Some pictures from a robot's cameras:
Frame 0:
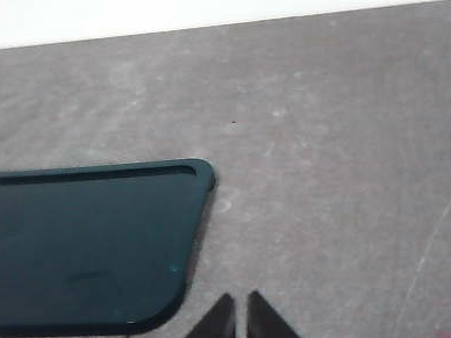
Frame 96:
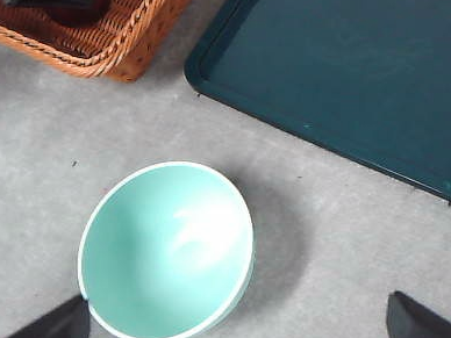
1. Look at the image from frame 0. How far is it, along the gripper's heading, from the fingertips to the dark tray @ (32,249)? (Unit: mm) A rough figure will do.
203 mm
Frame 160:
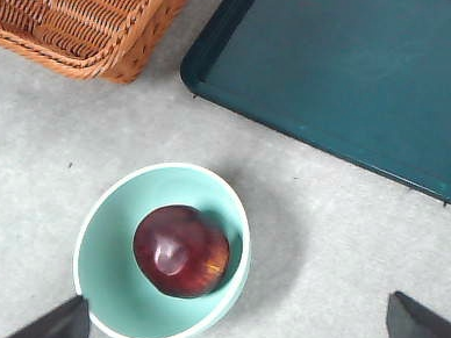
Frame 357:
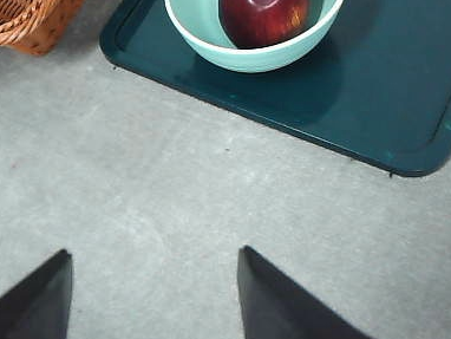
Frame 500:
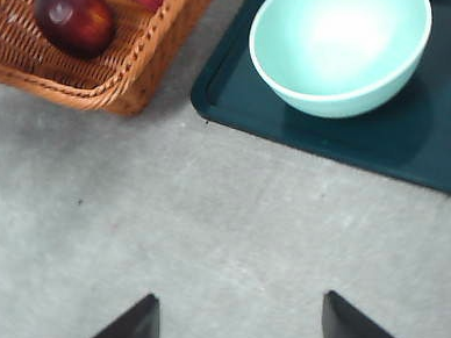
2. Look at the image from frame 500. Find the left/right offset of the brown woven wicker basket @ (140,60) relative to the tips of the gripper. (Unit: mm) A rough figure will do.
left 73 mm
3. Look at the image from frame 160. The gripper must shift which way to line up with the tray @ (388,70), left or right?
right
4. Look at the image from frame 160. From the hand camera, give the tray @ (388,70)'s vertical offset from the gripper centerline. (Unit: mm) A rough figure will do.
up 9 mm
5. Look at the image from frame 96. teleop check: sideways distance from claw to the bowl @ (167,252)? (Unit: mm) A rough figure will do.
left 54 mm
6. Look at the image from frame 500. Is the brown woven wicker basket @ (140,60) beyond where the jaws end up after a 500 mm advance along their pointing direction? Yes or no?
no
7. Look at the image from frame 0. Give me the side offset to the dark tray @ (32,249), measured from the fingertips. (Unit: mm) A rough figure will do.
left 136 mm
